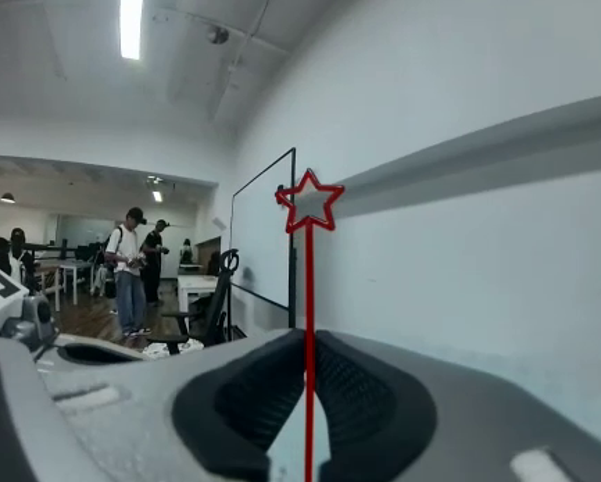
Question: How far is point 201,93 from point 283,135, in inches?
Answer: The real-world distance between point 201,93 and point 283,135 is approximately 78.9 inches.

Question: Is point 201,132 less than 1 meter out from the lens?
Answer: No

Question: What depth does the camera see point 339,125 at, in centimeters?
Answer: The distance between the lens and point 339,125 is 104.8 centimeters.

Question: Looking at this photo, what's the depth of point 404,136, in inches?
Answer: Point 404,136 has a depth from the camera of 28.0 inches.

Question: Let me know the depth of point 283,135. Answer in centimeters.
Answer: The distance between the lens and point 283,135 is 163.3 centimeters.

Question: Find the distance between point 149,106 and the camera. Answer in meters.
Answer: From the lens, point 149,106 is about 2.433 meters away.

